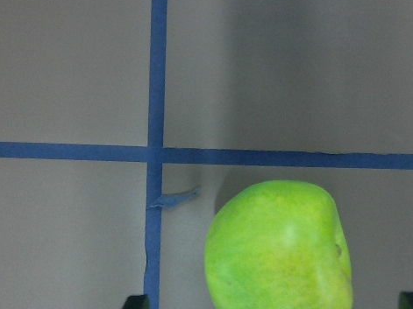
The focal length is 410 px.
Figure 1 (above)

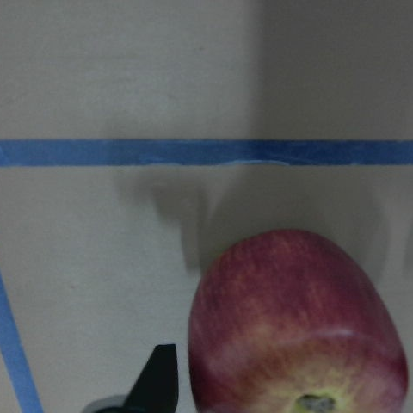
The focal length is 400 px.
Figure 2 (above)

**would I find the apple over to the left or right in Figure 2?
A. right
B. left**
A

